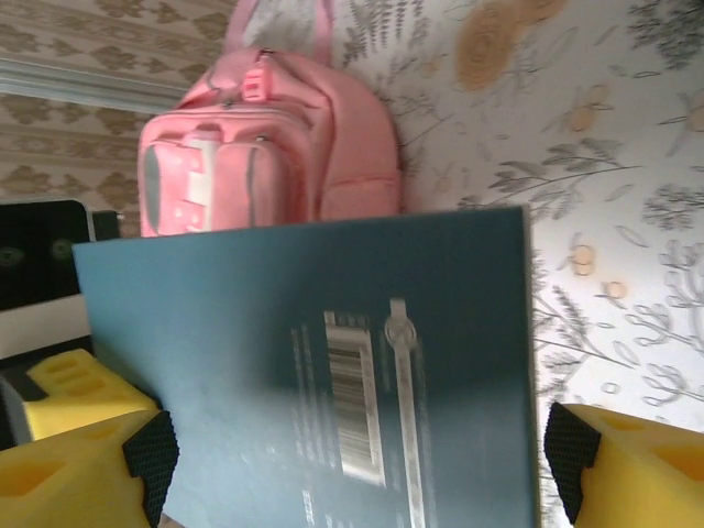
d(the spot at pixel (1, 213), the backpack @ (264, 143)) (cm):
20.9
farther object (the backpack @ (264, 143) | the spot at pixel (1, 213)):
backpack @ (264, 143)
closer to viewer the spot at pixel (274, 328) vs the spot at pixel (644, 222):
spot at pixel (274, 328)
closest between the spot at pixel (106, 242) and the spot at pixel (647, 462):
spot at pixel (647, 462)
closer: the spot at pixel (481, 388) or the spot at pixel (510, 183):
spot at pixel (481, 388)
